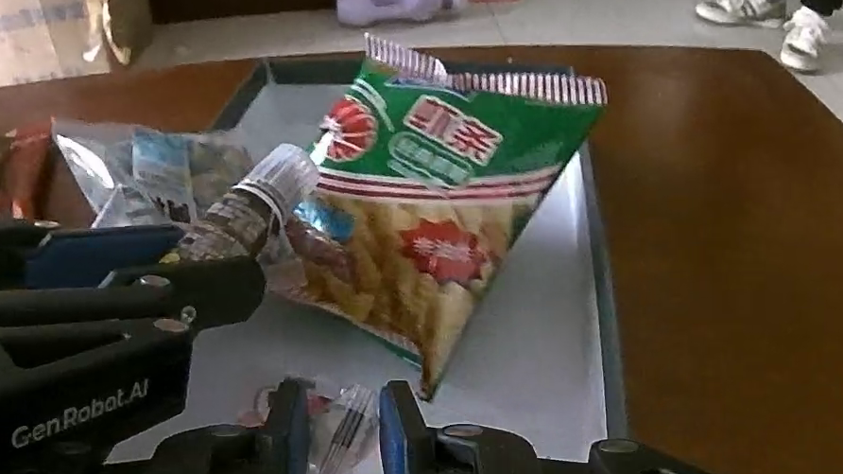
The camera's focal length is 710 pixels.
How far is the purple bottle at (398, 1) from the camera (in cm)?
189.5
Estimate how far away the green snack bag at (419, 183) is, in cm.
24.6
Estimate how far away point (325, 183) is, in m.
0.244
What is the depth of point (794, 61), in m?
1.545
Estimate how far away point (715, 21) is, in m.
1.773
